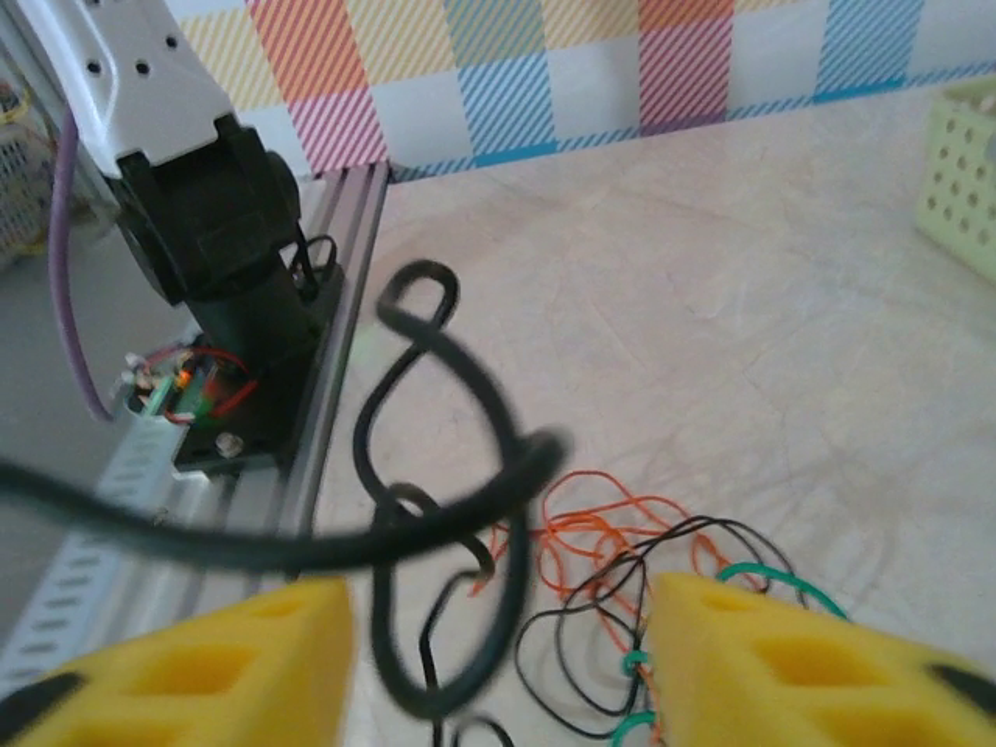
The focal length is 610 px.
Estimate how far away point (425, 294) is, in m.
0.429
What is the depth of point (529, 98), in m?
0.606
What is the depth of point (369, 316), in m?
0.426
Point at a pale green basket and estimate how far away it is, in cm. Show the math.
Location: (956, 209)
Opposite edges: (956, 86), (956, 256)
Apparent span = 256 - 86 = 170 px
Physical span ≈ 9.5 cm
Depth = focal length * physical span / apparent span = 610 * 9.5 / 170 = 34.1 cm
